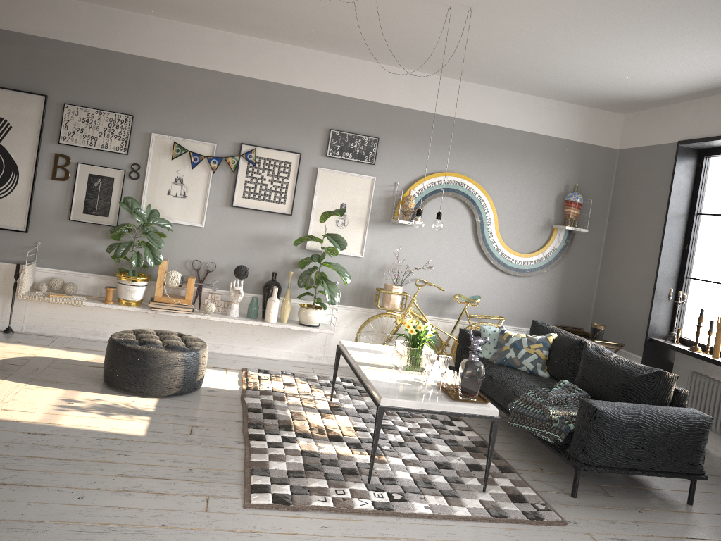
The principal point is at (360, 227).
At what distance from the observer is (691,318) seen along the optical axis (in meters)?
5.84

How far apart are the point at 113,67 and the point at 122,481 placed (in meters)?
3.86

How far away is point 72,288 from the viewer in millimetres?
5508

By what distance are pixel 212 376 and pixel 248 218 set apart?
5.09 feet

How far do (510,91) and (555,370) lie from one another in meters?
2.87

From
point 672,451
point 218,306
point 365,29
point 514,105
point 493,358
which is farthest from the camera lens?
point 514,105

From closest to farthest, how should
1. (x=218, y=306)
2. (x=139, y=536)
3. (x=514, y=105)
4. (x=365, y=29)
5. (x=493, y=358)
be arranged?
(x=139, y=536) < (x=365, y=29) < (x=493, y=358) < (x=218, y=306) < (x=514, y=105)

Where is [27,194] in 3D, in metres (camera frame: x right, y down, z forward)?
(-2.95, -0.29, 5.53)

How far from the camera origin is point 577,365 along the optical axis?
4.99m

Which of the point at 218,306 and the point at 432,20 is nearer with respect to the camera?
the point at 432,20

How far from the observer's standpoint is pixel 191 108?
579 cm

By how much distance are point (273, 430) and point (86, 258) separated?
272cm

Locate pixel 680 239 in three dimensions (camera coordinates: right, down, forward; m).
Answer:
(2.96, 0.10, 5.75)

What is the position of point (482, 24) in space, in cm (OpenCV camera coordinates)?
(88, -147, 451)

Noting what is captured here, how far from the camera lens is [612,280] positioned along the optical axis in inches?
253

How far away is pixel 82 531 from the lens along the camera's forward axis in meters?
2.62

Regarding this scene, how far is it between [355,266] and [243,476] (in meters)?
3.01

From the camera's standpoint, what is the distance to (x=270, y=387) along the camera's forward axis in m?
4.98

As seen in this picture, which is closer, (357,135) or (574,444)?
(574,444)

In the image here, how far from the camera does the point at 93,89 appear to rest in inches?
221

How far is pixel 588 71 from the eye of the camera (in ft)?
17.3

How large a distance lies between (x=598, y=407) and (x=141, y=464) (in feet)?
8.63

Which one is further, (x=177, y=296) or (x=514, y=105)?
(x=514, y=105)
